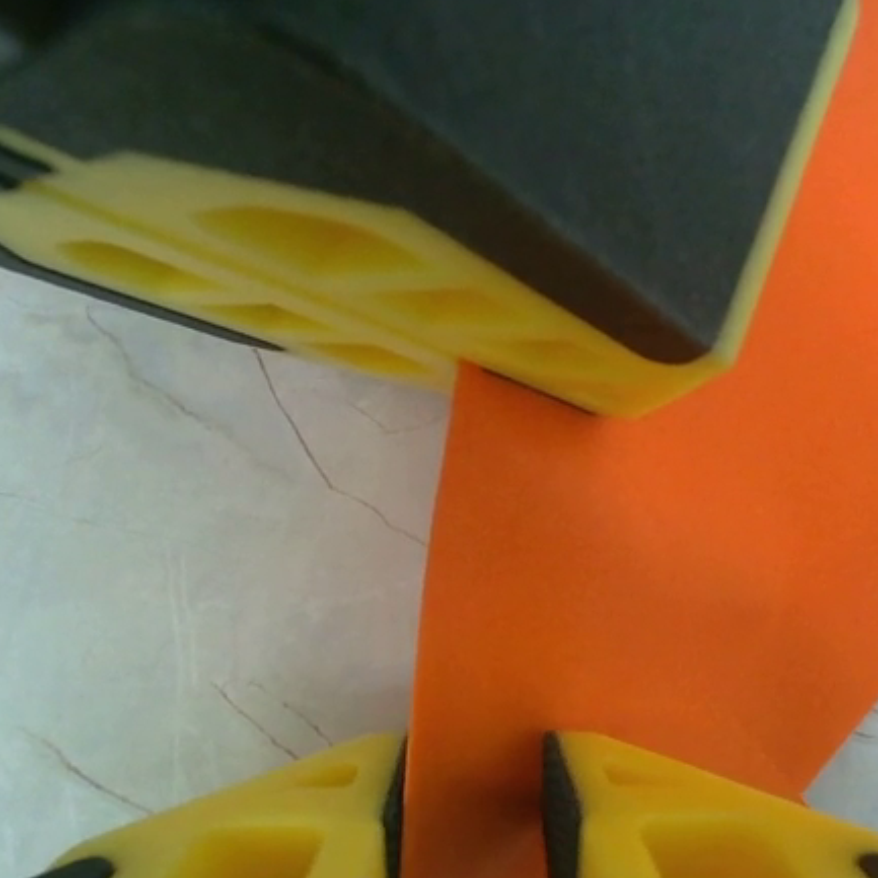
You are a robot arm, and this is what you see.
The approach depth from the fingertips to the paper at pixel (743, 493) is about 0.03 metres.
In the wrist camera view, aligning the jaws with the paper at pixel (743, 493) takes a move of 0.04 metres right and 0.02 metres up.
